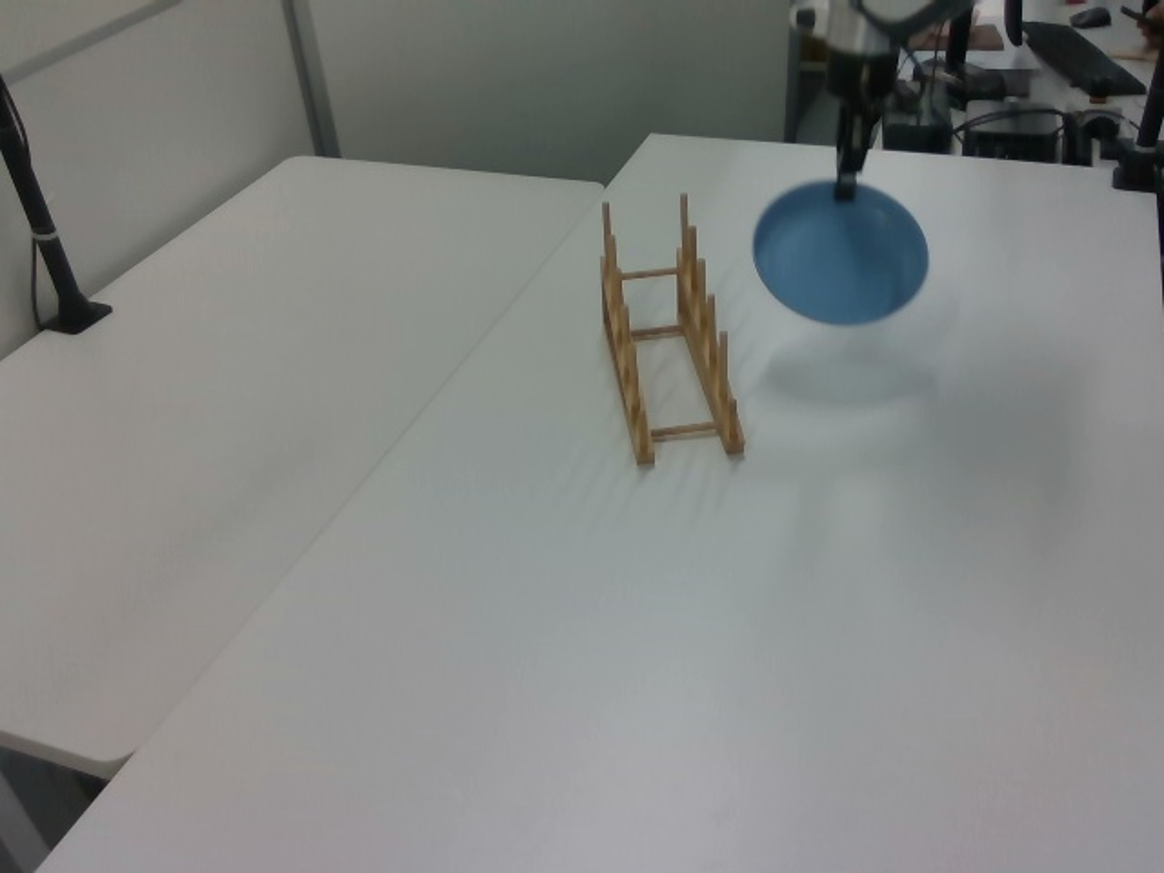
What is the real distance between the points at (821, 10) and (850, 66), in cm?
6.7
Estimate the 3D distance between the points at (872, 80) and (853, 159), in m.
0.085
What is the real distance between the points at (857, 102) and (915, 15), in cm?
18.8
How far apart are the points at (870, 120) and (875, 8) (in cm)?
21.2
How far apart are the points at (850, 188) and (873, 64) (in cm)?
15.3
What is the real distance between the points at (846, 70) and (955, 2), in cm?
19.9
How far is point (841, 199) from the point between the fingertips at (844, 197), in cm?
1.0
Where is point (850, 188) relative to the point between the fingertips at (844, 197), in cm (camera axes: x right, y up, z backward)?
0.0, 0.5, 2.5
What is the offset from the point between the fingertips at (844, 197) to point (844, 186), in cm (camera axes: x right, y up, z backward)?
-0.6, 0.7, 2.5
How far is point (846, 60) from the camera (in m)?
1.178
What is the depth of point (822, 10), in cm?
117.2
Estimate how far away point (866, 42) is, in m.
1.149
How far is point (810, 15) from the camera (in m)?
1.195
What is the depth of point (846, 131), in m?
1.222
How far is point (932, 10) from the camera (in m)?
1.001
